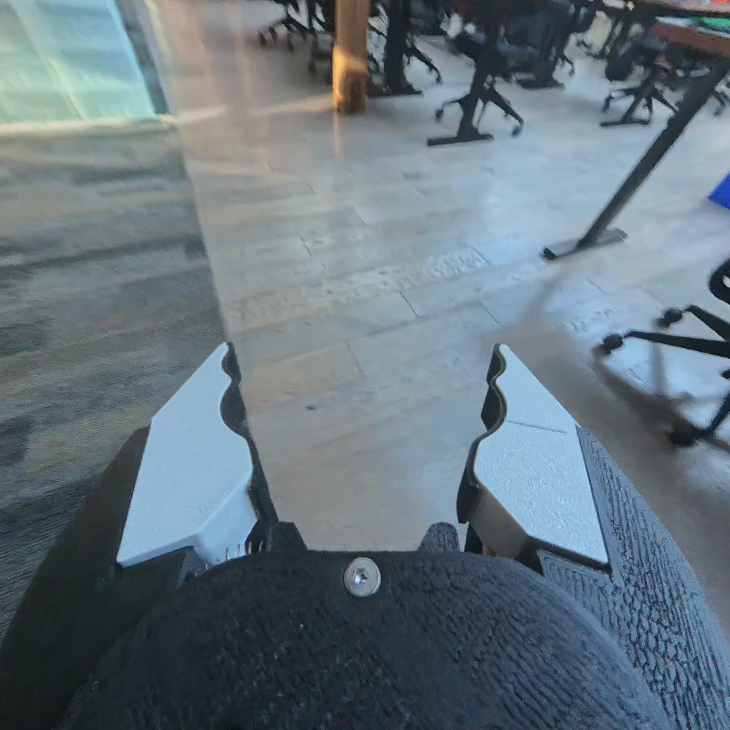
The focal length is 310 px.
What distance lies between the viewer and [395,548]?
761mm

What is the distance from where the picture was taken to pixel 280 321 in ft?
3.787

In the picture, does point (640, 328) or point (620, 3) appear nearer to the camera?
point (640, 328)

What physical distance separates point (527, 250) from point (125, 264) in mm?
1842

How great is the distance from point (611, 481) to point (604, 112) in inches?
176.77

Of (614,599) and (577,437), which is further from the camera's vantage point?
(577,437)

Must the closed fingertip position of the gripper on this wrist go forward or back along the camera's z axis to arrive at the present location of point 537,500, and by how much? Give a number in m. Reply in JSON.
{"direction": "back", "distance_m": 0.087}

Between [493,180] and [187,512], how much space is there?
2424 mm

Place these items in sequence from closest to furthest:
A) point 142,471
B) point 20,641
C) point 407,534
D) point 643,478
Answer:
point 20,641 → point 142,471 → point 407,534 → point 643,478

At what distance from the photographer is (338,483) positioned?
839mm

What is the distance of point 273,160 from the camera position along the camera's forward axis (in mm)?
1897

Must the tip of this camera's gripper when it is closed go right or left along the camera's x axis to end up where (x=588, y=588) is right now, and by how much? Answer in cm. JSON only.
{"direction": "right", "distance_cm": 3.8}

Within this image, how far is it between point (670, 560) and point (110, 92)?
3.036 m

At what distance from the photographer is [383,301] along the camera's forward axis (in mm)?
1256

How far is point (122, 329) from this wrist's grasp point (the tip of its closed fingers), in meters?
1.269

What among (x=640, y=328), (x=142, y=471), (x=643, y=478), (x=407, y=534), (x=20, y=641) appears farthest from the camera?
(x=640, y=328)

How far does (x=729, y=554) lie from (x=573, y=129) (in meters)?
3.254

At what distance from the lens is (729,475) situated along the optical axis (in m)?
0.942

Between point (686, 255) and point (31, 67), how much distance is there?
12.358 ft

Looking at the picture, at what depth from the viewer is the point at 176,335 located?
1.083m

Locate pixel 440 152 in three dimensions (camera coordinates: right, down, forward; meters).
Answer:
(0.529, -1.488, 2.146)

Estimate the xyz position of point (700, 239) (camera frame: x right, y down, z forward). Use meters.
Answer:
(1.924, -0.718, 1.755)

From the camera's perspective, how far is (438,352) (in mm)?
1126

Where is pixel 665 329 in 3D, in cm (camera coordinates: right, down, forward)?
(127.0, -14.9, 129.5)

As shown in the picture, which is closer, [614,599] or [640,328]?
[614,599]

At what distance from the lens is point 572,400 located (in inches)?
41.47

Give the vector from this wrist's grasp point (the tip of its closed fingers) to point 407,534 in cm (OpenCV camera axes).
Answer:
(10.8, 44.5, 62.8)
